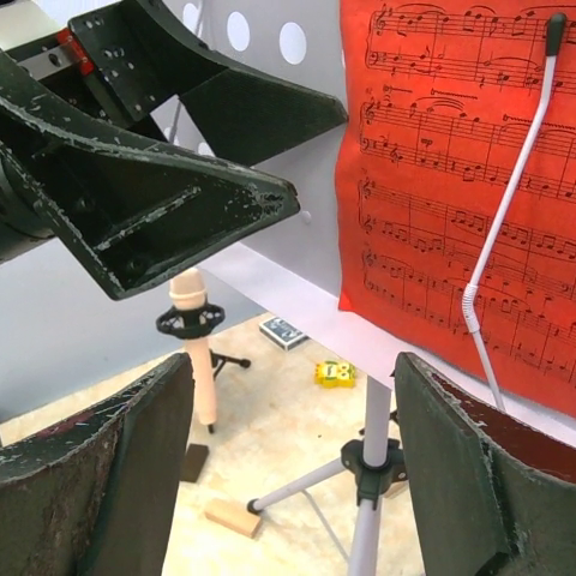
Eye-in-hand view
the stand at (372, 455) separation from fingertips - 12 inches
